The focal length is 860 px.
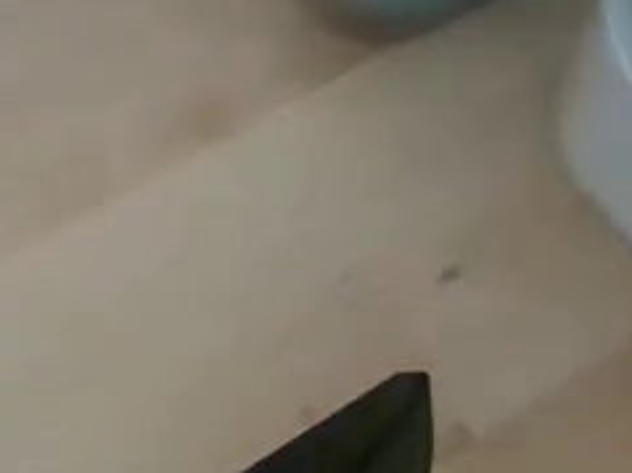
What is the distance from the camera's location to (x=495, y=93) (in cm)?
21.4

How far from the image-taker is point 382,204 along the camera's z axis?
211mm

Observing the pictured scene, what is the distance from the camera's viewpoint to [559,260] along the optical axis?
20.8cm

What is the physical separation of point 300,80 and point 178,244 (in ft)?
0.159

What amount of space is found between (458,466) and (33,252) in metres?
0.109

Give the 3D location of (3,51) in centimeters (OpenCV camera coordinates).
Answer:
(-6.8, -4.2, 21.8)

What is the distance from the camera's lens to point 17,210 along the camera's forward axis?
0.214 m

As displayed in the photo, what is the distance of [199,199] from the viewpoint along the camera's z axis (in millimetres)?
213

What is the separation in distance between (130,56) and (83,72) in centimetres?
1.1

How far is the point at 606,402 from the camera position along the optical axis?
20.4 centimetres

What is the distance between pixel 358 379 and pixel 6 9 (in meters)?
0.117

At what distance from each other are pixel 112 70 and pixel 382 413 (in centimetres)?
14.7

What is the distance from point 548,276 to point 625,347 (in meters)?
0.027

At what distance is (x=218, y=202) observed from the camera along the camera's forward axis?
21.3 cm

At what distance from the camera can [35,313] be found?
0.212 meters

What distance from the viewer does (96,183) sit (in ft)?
0.703

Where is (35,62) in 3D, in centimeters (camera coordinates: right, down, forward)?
(-6.1, -4.0, 21.7)

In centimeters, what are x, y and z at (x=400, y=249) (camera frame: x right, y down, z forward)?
(2.1, 0.3, 21.0)
